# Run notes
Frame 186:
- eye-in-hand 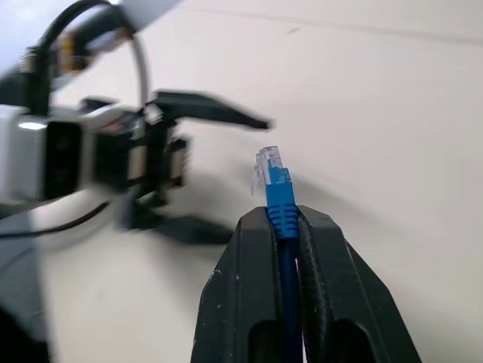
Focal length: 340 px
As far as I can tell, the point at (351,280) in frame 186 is 6.4 cm from the camera.
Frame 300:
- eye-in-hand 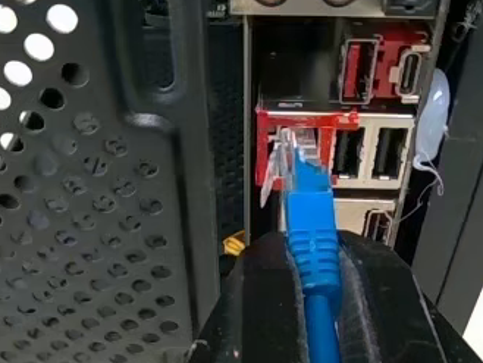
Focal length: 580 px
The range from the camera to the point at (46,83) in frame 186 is 18.3 cm.
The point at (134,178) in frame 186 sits 21.2 cm from the camera.
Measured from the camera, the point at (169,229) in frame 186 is 20.9 cm away.
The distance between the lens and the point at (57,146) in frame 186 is 18.0 cm.
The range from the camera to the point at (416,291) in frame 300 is 7.2 cm.
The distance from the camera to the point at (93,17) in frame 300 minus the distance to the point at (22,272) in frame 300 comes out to -4.0 cm.
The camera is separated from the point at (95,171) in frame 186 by 21.1 cm.
